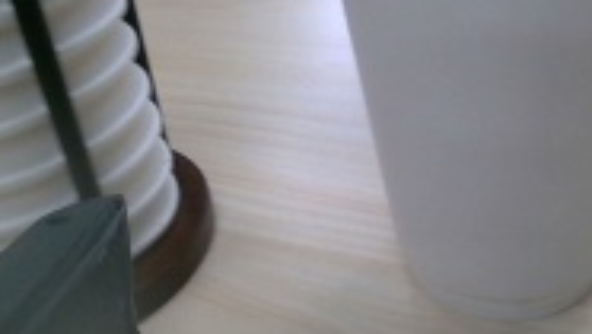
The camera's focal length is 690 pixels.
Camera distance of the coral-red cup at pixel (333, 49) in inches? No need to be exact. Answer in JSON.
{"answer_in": null}
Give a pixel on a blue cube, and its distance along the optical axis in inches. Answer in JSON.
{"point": null, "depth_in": null}
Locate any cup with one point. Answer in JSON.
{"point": [526, 62]}
